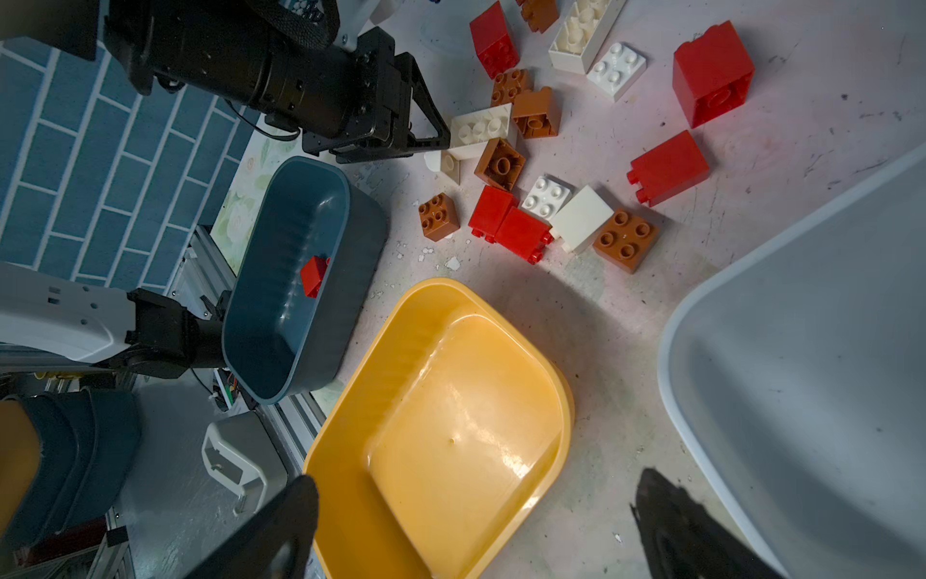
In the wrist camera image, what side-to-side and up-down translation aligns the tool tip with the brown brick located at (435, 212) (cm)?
Left by 2.9 cm, up by 1.8 cm.
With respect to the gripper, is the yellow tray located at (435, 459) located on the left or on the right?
Left.
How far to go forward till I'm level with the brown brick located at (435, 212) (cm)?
25.3 cm.
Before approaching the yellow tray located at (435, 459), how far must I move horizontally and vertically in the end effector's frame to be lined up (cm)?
Left by 2.9 cm, down by 16.8 cm.
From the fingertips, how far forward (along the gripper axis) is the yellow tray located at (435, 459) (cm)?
14.5 cm.
